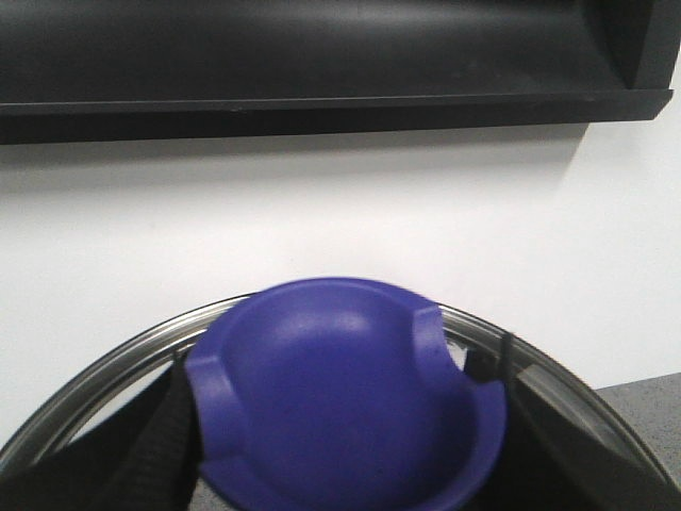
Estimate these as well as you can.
(1) Is the spot at pixel column 444, row 365 or the spot at pixel column 396, row 157 the nearer one?
Solution: Pretty sure it's the spot at pixel column 444, row 365.
(2) What distance is there between the spot at pixel column 332, row 292 and the spot at pixel column 478, row 210 (mm)?
Solution: approx 355 millimeters
(3) Looking from the camera, how much further away is the spot at pixel column 204, row 147 than the spot at pixel column 242, row 426 (mm)?
Solution: The spot at pixel column 204, row 147 sits 287 millimeters further back.
